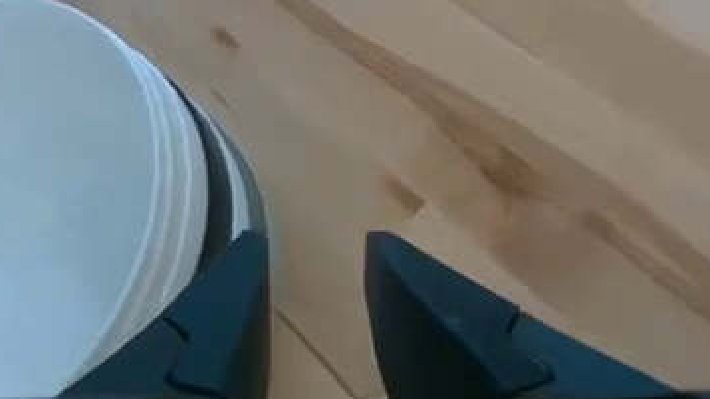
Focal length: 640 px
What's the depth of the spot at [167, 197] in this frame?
19.0 centimetres
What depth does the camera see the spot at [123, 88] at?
20.0 centimetres
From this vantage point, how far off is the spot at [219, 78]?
35.9 centimetres
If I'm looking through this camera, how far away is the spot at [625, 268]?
28.5 centimetres
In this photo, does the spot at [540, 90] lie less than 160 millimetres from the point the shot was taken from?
no
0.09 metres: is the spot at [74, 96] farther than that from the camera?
yes
